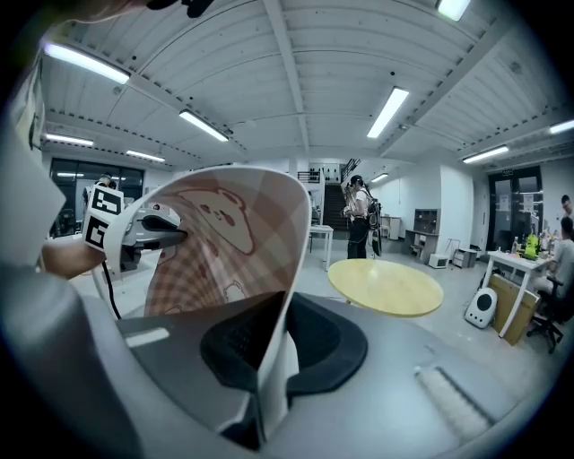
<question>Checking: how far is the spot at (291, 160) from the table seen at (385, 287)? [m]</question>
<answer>3.65</answer>
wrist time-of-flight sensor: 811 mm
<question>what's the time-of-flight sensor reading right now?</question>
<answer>the time-of-flight sensor reads 811 mm.</answer>
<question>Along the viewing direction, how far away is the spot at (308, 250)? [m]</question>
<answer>3.36</answer>
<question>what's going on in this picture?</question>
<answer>a gripper is holding a curved, checkered item with a cartoon bear on it in a big white room with tables and a few people in the background.</answer>
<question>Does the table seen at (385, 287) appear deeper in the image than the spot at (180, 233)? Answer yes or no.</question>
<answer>yes</answer>
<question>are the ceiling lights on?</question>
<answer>yes, they're on</answer>
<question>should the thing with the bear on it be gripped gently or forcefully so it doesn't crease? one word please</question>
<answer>gently</answer>
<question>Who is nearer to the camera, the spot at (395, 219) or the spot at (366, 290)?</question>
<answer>spot at (366, 290)</answer>
